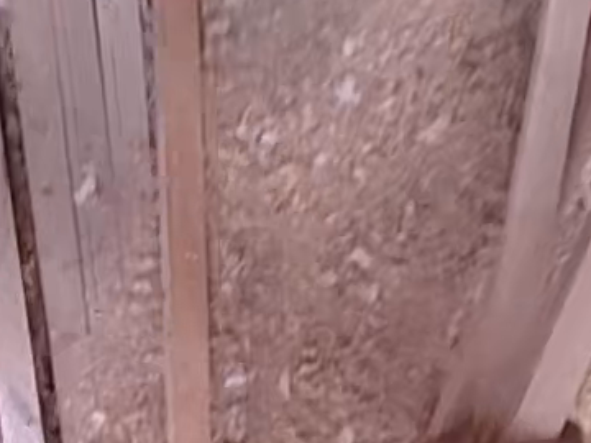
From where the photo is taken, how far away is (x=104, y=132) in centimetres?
56.4

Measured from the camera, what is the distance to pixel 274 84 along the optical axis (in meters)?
0.580

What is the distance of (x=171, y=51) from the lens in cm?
56.5

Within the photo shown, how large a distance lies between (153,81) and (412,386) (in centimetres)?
25.3

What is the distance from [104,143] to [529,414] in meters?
0.290

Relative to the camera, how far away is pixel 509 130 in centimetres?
61.1

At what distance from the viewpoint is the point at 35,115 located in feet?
1.806

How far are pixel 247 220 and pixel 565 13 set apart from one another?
222 millimetres

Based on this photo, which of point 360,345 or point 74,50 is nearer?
point 74,50

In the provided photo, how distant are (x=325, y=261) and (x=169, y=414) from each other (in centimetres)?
14.0

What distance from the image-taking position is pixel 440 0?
608mm

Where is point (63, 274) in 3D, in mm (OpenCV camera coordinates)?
(-143, 33, 564)

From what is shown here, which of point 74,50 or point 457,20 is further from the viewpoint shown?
point 457,20

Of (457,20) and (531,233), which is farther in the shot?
(457,20)

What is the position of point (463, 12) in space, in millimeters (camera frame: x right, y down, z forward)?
(104, -131, 613)

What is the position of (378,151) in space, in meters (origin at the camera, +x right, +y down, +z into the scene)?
(0.052, -0.044, 0.608)

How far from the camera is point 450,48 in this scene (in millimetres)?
614

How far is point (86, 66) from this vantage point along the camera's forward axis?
556 mm

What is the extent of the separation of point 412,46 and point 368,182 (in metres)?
0.089

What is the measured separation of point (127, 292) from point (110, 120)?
0.106 metres

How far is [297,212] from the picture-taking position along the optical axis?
59.8cm
